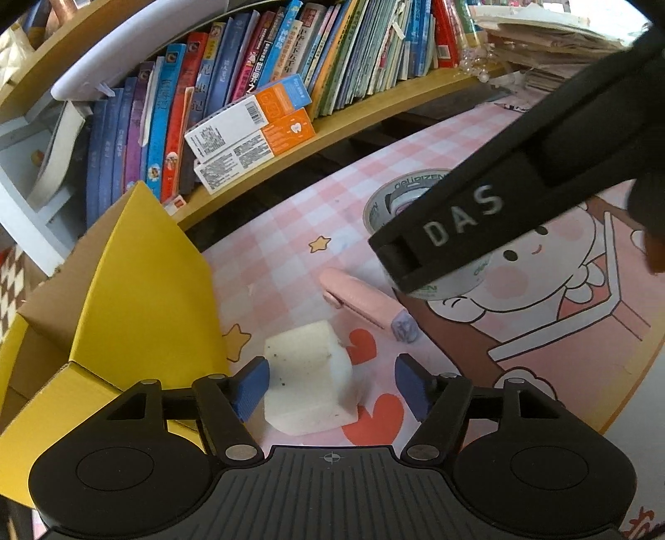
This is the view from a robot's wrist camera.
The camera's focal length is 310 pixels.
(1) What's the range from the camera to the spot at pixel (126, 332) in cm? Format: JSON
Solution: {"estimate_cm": 11.6}
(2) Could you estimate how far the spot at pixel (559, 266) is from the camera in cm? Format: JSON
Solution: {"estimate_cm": 16.3}
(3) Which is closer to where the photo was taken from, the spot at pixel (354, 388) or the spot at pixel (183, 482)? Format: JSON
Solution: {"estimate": "spot at pixel (183, 482)"}
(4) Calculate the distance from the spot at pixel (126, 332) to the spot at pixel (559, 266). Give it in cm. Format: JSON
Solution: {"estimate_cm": 24.7}
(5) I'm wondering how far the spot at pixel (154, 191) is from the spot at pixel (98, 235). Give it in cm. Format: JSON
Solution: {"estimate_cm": 14.2}
